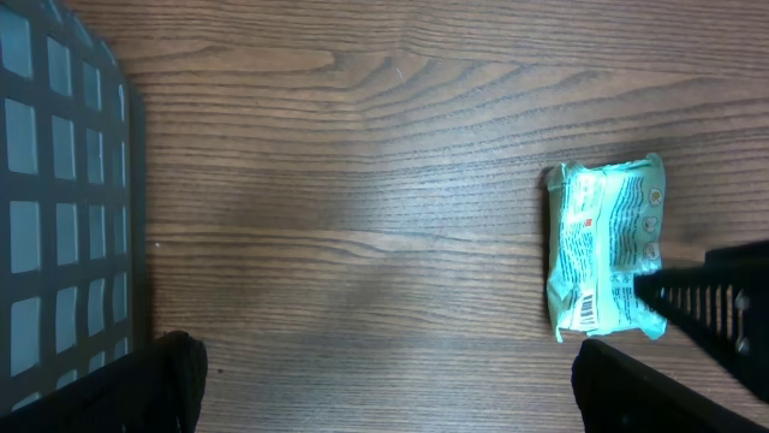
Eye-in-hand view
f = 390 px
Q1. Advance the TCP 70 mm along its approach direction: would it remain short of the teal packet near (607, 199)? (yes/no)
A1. Yes.

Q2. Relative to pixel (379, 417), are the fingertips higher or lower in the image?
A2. Higher.

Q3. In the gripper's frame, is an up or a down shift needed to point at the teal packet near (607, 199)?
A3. Down.

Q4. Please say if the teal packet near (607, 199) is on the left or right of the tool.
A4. Right.

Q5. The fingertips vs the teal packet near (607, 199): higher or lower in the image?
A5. Lower.

